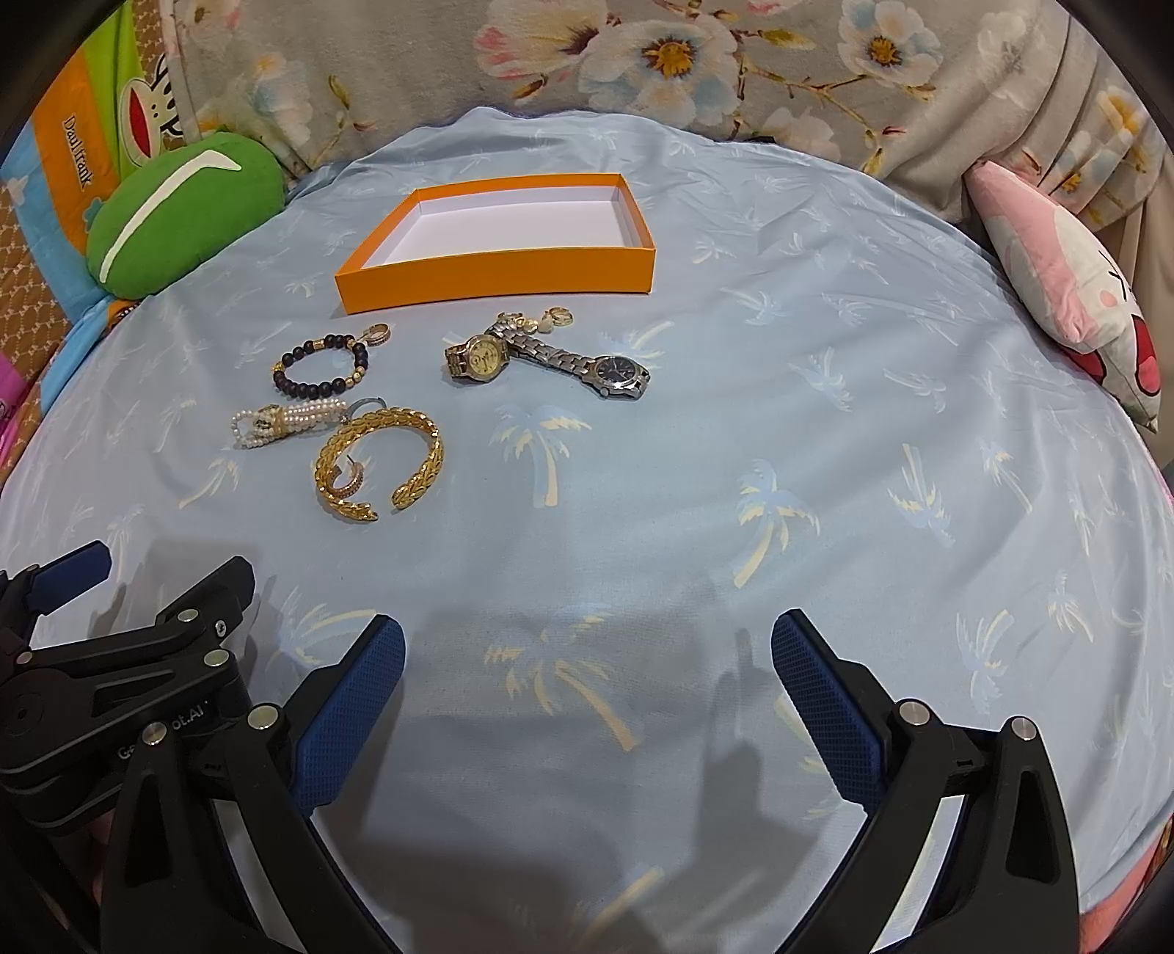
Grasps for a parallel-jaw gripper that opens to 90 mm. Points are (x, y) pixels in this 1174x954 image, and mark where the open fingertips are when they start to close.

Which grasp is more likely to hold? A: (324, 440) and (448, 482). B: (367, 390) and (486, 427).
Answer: A

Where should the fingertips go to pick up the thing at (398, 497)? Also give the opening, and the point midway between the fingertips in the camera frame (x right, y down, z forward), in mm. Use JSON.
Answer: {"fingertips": [[316, 441], [461, 476]], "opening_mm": 82, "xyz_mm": [-91, -16, 182]}

